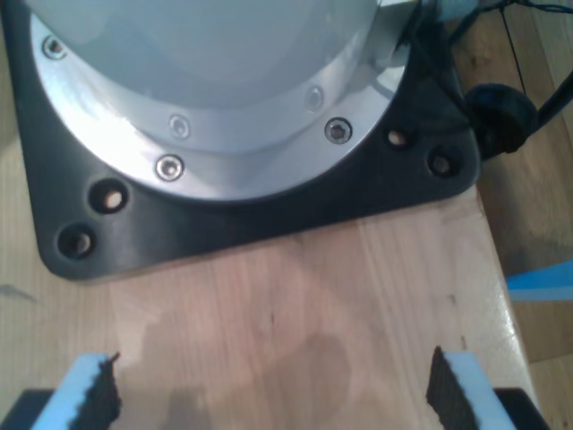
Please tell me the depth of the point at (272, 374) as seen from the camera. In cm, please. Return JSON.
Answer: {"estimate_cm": 17.6}
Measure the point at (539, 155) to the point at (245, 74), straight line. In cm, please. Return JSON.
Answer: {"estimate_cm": 95.9}
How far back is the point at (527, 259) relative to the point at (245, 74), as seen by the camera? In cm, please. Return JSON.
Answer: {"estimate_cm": 82.6}
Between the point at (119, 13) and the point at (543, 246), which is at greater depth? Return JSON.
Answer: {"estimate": "point at (543, 246)"}
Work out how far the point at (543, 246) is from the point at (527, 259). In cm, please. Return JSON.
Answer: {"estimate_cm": 3.5}
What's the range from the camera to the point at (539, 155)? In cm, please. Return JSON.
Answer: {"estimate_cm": 94.4}
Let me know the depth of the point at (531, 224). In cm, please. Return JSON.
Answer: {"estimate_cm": 92.9}
